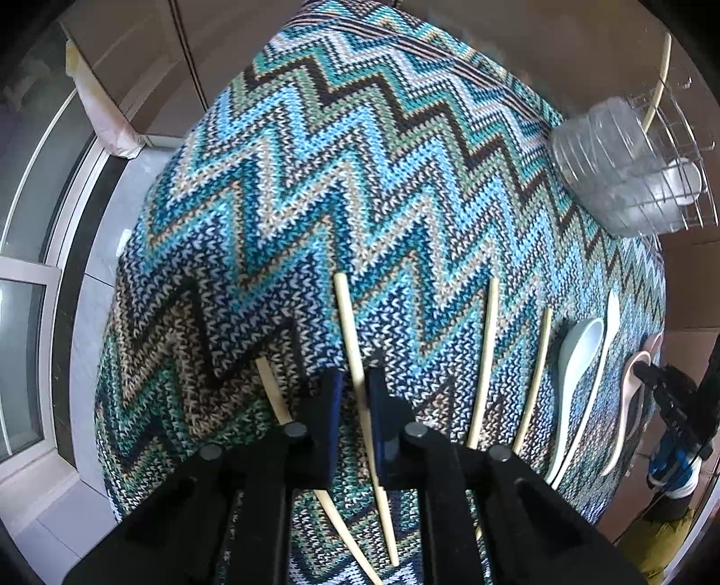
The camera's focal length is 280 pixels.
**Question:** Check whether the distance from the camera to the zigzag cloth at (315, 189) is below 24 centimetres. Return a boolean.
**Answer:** true

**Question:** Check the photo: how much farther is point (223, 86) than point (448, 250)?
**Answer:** 14.8 centimetres

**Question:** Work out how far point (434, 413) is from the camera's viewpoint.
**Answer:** 13.0 centimetres

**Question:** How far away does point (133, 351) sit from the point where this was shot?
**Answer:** 9.0 centimetres

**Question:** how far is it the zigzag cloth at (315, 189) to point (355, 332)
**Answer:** 6.7 centimetres

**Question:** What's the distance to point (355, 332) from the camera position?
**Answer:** 12.0 centimetres

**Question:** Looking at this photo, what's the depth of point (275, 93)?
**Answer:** 11.4 centimetres

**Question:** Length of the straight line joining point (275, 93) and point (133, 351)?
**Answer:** 14.8 centimetres

